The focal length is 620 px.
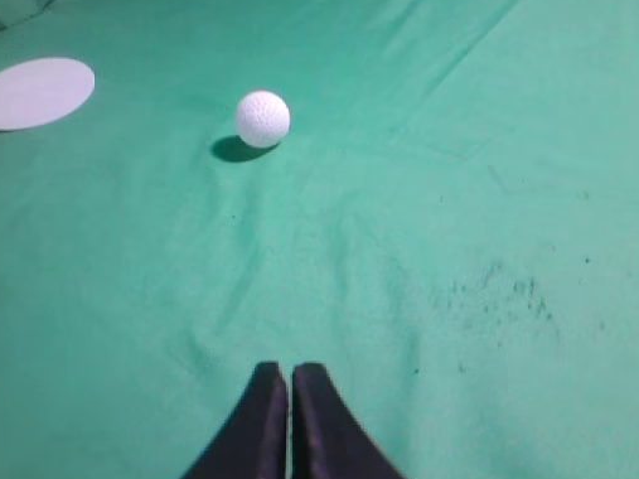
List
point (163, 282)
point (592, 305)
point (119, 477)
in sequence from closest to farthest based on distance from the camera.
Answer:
point (119, 477)
point (592, 305)
point (163, 282)

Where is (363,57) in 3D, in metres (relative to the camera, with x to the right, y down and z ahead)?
(0.039, -0.162, 0.549)

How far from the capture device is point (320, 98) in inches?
19.82

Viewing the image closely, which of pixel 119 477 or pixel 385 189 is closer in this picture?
pixel 119 477

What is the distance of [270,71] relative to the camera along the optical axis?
1.835 ft

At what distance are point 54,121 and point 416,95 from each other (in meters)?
0.327

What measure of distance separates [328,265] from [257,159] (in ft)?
0.431

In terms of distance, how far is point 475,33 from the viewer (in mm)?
544

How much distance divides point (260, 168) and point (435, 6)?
11.11 inches

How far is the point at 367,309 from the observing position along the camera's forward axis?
324 millimetres

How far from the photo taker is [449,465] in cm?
25.5

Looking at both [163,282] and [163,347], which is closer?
[163,347]

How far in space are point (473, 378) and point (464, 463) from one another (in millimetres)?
41

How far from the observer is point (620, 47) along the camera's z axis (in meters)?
0.483

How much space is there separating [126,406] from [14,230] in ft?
0.661

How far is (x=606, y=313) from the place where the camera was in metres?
0.300

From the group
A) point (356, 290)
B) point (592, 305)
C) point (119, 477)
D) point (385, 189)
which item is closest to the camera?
point (119, 477)

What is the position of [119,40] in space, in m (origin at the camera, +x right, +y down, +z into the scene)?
(-0.227, -0.225, 0.688)

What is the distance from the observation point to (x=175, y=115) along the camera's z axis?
52.6 cm

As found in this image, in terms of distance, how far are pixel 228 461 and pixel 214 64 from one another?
557 millimetres

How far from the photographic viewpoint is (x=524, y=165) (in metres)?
0.394

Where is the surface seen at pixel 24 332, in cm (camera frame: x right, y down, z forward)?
(-17.0, 5.3, 35.3)

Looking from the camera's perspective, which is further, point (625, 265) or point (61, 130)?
point (61, 130)
